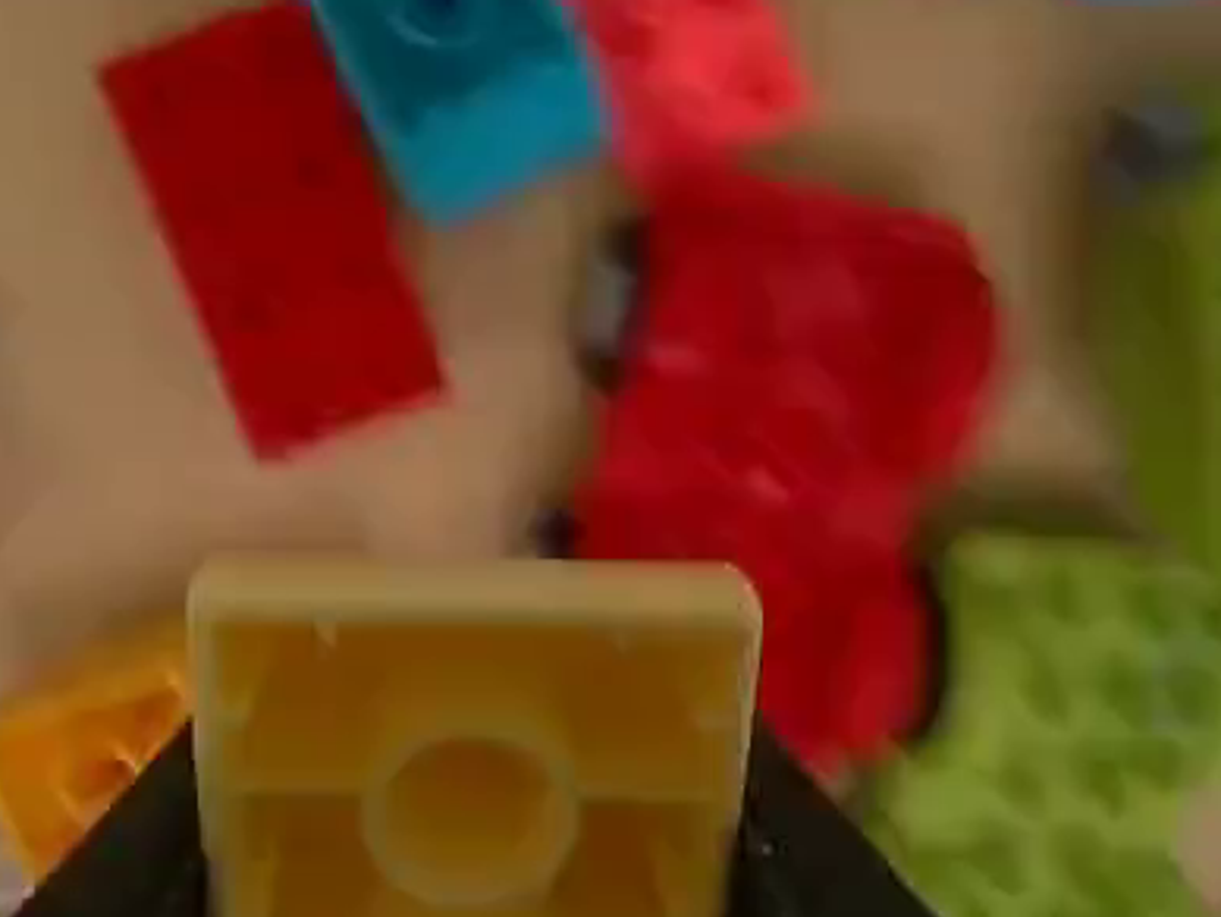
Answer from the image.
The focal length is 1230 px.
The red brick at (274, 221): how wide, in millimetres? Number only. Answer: 33
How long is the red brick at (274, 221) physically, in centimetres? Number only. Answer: 6.4
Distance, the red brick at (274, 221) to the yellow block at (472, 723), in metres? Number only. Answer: 0.121
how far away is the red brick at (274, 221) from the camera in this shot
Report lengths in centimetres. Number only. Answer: 18.3
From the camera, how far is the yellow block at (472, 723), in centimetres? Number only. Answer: 7.1
